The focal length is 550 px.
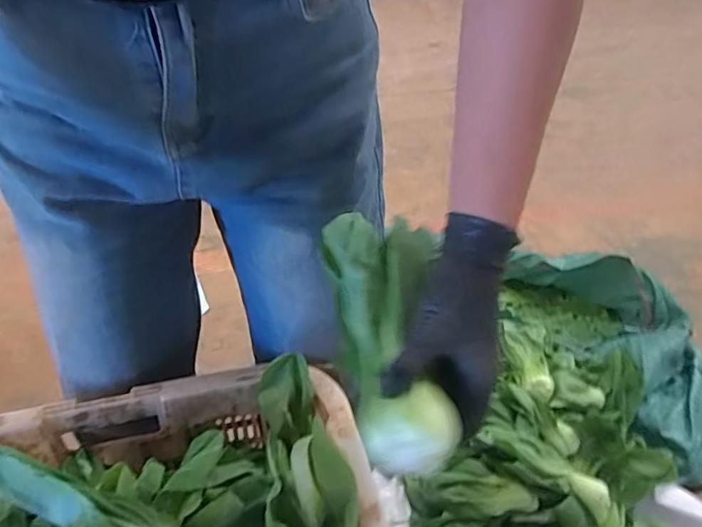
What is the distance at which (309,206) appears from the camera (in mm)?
491

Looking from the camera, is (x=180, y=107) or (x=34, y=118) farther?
(x=34, y=118)

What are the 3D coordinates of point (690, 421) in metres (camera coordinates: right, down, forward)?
(0.682, 0.318, 1.096)

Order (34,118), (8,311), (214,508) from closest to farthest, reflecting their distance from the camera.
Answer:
(34,118)
(214,508)
(8,311)

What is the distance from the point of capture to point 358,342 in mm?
384

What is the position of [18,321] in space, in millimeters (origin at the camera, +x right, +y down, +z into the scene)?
(-932, 163, 1531)

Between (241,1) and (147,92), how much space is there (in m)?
0.091

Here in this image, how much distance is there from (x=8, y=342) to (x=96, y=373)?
3.586 feet

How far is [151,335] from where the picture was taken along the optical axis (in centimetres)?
58.8

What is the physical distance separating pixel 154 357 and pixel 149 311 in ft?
0.191

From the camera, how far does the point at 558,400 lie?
1027mm

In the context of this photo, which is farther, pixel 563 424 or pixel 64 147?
pixel 563 424

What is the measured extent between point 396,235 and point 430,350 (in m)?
0.105

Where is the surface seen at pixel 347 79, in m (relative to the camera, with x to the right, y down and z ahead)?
(-0.003, -0.157, 0.465)

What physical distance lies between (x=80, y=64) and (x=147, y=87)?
0.150 feet

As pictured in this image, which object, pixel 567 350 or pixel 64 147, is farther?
pixel 567 350

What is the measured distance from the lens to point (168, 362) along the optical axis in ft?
2.038

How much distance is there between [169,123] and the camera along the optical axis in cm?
40.4

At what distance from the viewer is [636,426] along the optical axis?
1054 mm

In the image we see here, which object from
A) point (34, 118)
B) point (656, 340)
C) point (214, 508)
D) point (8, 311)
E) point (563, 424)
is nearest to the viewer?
point (34, 118)

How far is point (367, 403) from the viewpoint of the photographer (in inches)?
13.82

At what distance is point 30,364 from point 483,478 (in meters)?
1.139

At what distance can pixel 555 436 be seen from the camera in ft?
3.192
